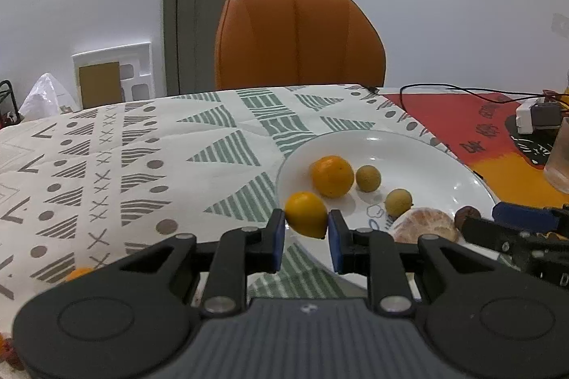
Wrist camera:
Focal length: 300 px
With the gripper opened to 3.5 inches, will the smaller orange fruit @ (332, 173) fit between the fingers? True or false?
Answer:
True
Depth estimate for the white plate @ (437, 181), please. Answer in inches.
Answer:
Around 11.7 inches
